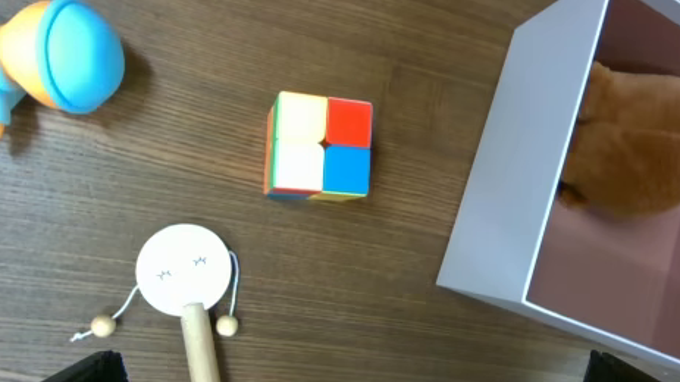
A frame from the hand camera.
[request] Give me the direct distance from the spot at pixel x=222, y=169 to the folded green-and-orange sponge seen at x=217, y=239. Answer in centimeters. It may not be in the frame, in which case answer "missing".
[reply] missing
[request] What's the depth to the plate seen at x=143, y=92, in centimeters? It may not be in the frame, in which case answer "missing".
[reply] missing
[request] Let me check the distance from the colored cube seen at x=320, y=147 to the spot at pixel x=663, y=28. Answer in centimeters. It may not be in the frame, in which case answer "missing".
[reply] 22.0 cm
[request] Where in the image can you see a small drum? It may not be in the frame, in which case answer "missing".
[reply] x=188, y=278
